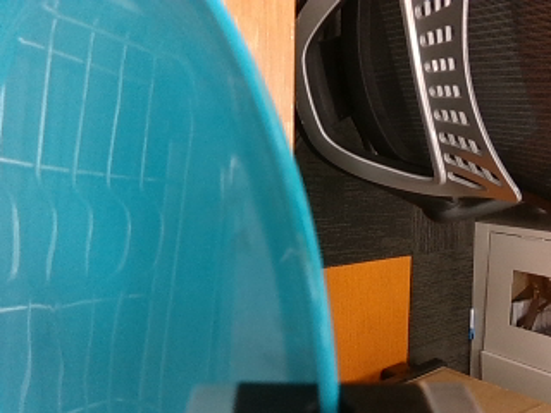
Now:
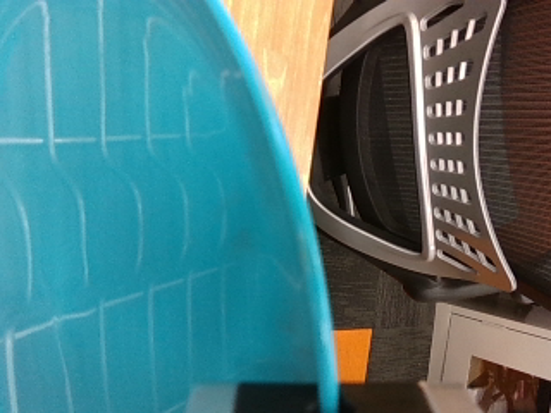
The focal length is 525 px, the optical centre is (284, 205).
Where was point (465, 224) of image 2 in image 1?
[468, 145]
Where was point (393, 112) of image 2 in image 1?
[394, 45]
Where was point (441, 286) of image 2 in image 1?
[459, 206]
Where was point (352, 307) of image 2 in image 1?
[388, 237]
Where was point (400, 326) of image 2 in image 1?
[439, 249]
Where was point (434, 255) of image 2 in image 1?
[446, 178]
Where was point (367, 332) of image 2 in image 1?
[406, 259]
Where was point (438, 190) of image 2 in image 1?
[439, 115]
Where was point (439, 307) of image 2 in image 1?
[478, 227]
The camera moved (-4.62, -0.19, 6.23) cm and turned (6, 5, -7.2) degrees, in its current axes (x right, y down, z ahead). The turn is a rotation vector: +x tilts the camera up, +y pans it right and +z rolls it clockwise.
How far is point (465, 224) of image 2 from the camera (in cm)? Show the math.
Same point in image 1: (468, 145)
Lens distortion: small
Without the rotation = (468, 145) rotated by (-6, -5, 7.2) degrees = (420, 221)
Shift in x = 420 - 465 = -45 px
Pixels from centre = 420 - 284 = 136 px
Depth = (focal length × move right - pixels from centre × move ahead) / shift = (525 × (-4.62) - 136 × 6.23) / (-45) = (-2425.5 - 847.28) / (-45) = -3272.78 / (-45) = 72.7 cm
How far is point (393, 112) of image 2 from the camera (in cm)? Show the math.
Same point in image 1: (394, 45)
Lens distortion: small
Without the rotation = (394, 45) rotated by (-6, -5, 7.2) degrees = (360, 117)
Shift in x = 360 - 393 = -33 px
Pixels from centre = 360 - 284 = 76 px
Depth = (focal length × move right - pixels from centre × move ahead) / shift = (525 × (-4.62) - 76 × 6.23) / (-33) = (-2425.5 - 473.48) / (-33) = -2898.98 / (-33) = 87.8 cm
